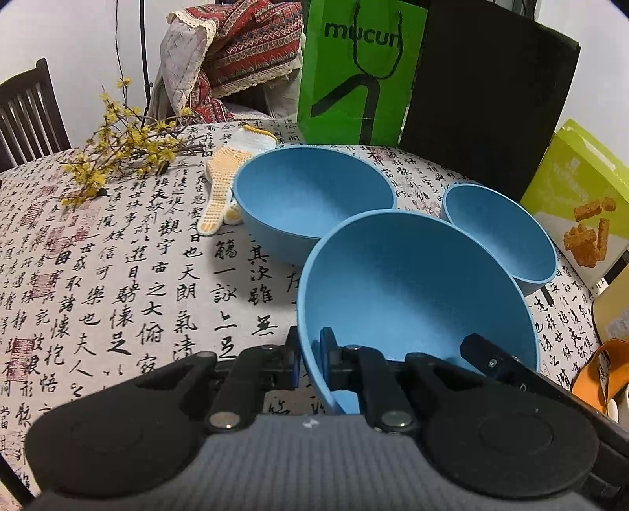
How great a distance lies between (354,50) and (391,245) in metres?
0.338

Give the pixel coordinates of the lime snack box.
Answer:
[582,197]

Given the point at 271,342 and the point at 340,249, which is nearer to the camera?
the point at 340,249

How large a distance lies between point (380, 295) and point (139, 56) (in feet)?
5.673

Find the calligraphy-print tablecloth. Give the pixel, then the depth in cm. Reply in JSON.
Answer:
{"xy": [118, 275], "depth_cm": 25.7}

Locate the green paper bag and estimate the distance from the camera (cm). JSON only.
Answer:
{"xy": [360, 71], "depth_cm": 38.6}

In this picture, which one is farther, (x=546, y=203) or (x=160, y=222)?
(x=546, y=203)

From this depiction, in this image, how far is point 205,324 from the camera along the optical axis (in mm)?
237

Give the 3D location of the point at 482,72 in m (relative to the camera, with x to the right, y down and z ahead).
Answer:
(0.273, -0.304, 0.338)

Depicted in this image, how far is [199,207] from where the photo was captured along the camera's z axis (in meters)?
0.338

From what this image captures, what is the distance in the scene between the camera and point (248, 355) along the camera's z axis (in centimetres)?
9.7

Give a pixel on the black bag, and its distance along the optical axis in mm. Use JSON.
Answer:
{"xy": [488, 90], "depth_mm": 355}

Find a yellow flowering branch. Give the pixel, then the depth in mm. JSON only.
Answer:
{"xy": [118, 149], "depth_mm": 352}

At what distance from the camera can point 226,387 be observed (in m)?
0.073

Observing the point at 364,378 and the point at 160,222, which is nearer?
the point at 364,378

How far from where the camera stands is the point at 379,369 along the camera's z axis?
8.7cm

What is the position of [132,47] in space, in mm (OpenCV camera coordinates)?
(-957, -1142, 1024)

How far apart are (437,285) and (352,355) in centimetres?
12.7

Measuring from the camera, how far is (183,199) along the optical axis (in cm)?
34.6

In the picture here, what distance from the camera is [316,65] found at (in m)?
0.373

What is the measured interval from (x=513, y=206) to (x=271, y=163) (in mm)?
295

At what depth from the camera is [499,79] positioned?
13.05 inches

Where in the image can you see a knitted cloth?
[228,177]
